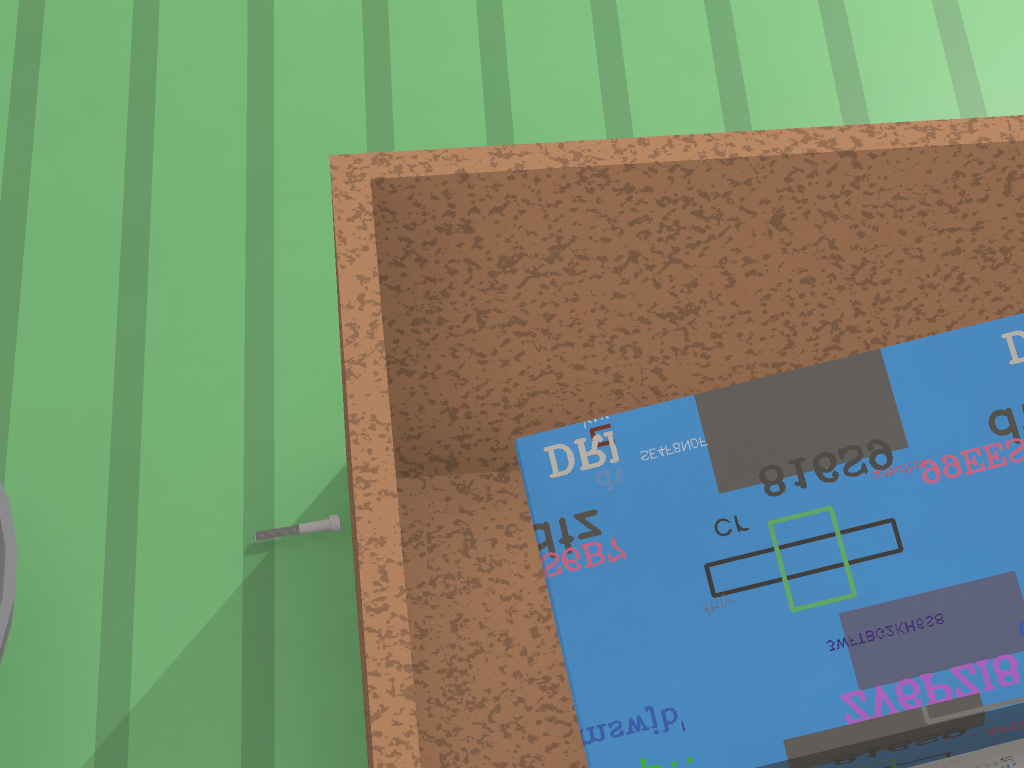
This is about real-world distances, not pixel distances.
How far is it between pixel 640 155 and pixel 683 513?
107 mm

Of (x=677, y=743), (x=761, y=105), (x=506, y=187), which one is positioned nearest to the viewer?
(x=677, y=743)

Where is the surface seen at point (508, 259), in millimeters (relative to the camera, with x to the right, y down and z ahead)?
(-1, -33, 770)

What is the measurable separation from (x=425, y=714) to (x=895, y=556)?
0.15 m

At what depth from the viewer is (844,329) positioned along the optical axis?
2.632ft

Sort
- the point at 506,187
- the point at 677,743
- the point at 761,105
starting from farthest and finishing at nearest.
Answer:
the point at 761,105
the point at 506,187
the point at 677,743

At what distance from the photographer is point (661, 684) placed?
0.68m

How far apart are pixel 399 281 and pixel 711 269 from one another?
8.5 centimetres

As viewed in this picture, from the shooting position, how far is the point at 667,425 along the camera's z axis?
0.70 metres

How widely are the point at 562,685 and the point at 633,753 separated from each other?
0.345 ft

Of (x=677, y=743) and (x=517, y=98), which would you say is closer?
(x=677, y=743)

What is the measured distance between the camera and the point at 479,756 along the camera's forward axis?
0.76 meters

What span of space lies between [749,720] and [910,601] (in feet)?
0.16

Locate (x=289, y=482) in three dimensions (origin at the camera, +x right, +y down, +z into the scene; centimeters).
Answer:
(-6.4, 2.8, 83.3)

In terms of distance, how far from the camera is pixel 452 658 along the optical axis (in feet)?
2.58

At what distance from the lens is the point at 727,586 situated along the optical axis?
687mm

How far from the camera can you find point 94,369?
0.86 m

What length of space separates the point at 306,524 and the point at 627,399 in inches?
3.84

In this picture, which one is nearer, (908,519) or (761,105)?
(908,519)

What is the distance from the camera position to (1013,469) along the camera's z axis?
68.9 cm

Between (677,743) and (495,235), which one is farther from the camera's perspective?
(495,235)

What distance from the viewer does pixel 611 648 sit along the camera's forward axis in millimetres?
685

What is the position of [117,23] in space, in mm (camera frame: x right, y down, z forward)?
(-133, -122, 975)
